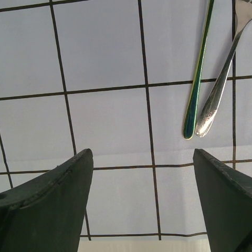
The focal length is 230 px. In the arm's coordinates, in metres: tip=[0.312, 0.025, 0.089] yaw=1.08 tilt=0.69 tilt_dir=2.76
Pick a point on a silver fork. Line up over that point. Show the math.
Silver fork: pixel (220, 83)
Where the gripper would land: (151, 128)
Gap right in the picture ~ 0.066 m
Gap up in the picture ~ 0.044 m
Picture right, in the arm's axes = (cos(yaw), sin(yaw)) = (cos(1.08), sin(1.08)) = (0.471, 0.882)
Picture up, in the arm's axes = (-sin(yaw), cos(yaw)) = (-0.882, 0.471)
Move = gap right * picture right + gap up * picture up = 0.066 * (0.471, 0.882) + 0.044 * (-0.882, 0.471) = (-0.008, 0.079) m
New position = tip + move = (0.312, 0.025) + (-0.008, 0.079) = (0.304, 0.104) m
Length of the move = sqrt((-0.008)**2 + 0.079**2) = 0.079 m
Lined up before the move (within 0.02 m)? 0.079 >= 0.02, so no
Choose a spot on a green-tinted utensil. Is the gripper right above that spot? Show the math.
Green-tinted utensil: pixel (198, 78)
Where the gripper would land: (151, 128)
Gap right in the picture ~ 0.045 m
Gap up in the picture ~ 0.049 m
Picture right, in the arm's axes = (cos(yaw), sin(yaw)) = (cos(1.08), sin(1.08)) = (0.471, 0.882)
Picture up, in the arm's axes = (-sin(yaw), cos(yaw)) = (-0.882, 0.471)
Move = gap right * picture right + gap up * picture up = 0.045 * (0.471, 0.882) + 0.049 * (-0.882, 0.471) = (-0.022, 0.063) m
New position = tip + move = (0.312, 0.025) + (-0.022, 0.063) = (0.290, 0.088) m
Length of the move = sqrt((-0.022)**2 + 0.063**2) = 0.067 m
Lined up (within 0.02 m)? 0.067 >= 0.02, so no
